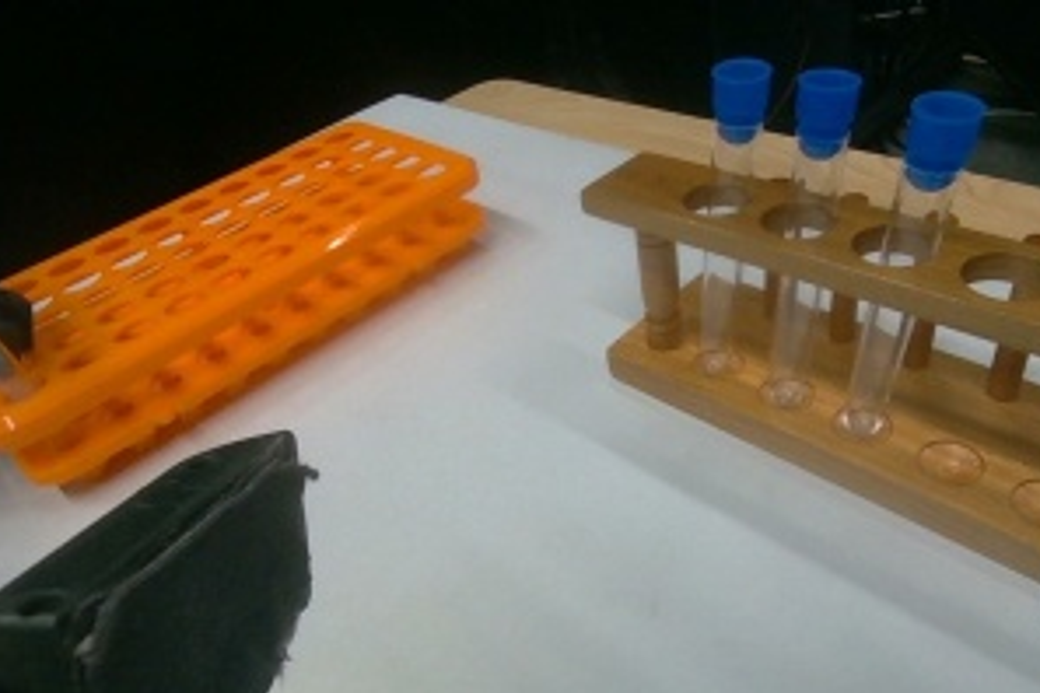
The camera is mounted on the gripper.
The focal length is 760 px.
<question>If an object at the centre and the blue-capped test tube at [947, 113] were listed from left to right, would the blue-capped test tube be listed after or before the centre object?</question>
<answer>After</answer>
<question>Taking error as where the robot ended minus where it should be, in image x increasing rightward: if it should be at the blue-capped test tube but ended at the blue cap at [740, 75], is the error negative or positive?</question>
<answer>Negative</answer>
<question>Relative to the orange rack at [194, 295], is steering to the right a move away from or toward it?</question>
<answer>Away from</answer>
